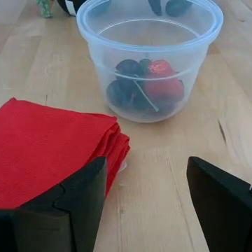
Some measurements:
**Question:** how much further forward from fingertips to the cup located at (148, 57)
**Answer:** 63 millimeters.

